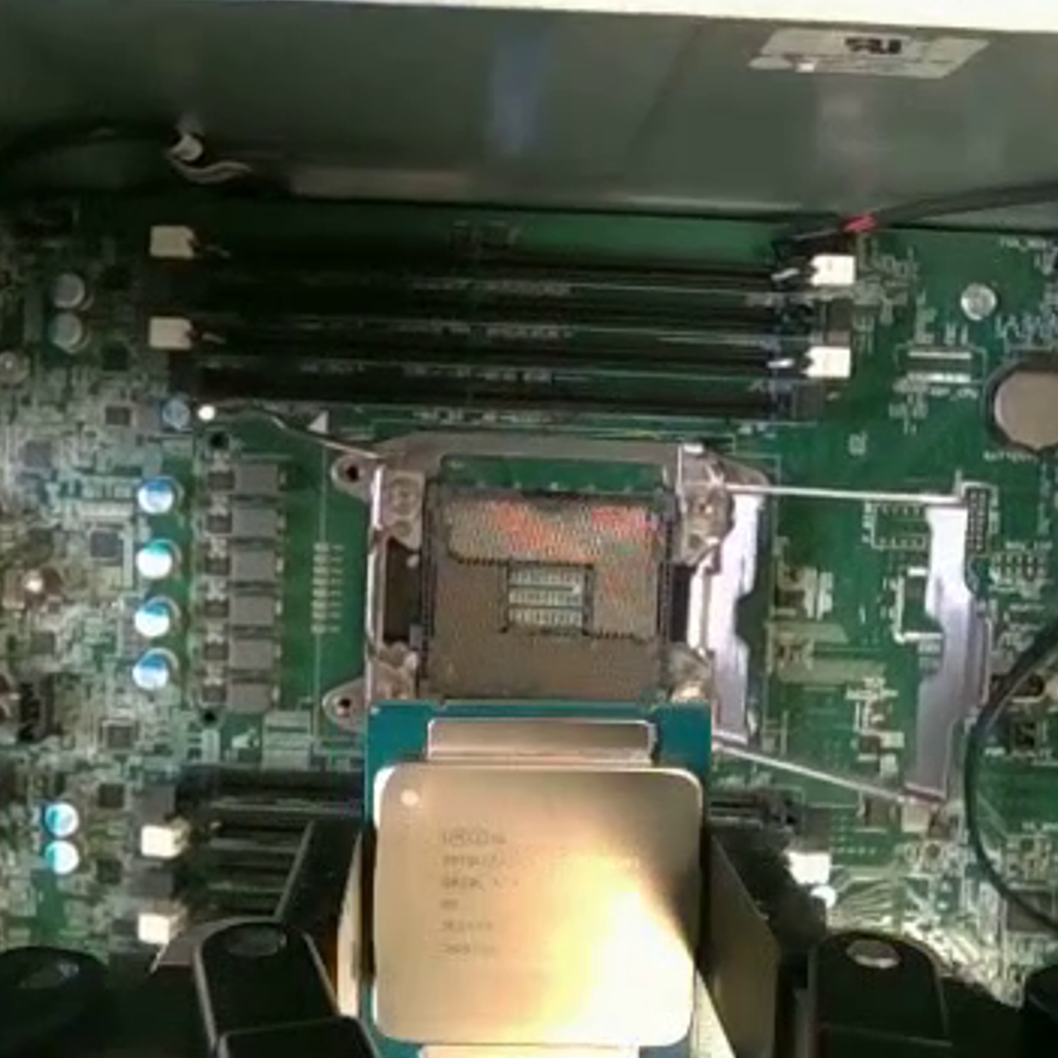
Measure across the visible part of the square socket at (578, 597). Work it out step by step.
Actual size ≈ 5.7 cm
Edge pixels: (423, 591), (667, 601)
Size in the image = sqrt((667 - 423)^2 + (601 - 591)^2) = 244 px
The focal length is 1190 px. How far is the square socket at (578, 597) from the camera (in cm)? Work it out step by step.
Depth = focal length * actual size / size in the image = 1190 * 5.7 / 244 = 27.8 cm
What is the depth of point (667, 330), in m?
0.281
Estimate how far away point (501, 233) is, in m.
0.282
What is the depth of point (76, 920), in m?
0.290
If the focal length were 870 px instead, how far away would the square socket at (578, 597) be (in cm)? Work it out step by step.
Depth = focal length * actual size / size in the image = 870 * 5.7 / 244 = 20.3 cm
